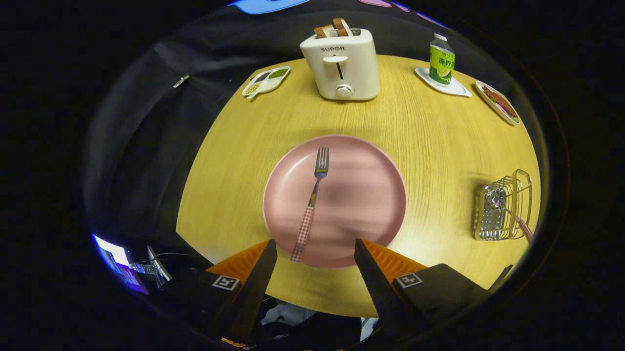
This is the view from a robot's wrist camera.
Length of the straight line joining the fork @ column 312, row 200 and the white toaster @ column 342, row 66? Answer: 25.1 cm
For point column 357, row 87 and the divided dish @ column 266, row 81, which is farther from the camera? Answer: the divided dish @ column 266, row 81
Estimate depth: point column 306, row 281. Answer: 20.1 cm
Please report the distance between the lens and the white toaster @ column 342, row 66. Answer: 18.8 cm
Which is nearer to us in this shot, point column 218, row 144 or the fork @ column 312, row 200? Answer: the fork @ column 312, row 200
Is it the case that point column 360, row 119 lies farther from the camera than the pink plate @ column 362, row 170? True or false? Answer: true
